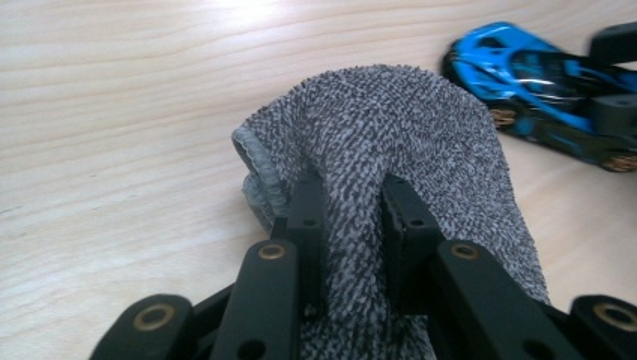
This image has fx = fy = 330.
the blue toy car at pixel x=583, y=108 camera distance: 18cm
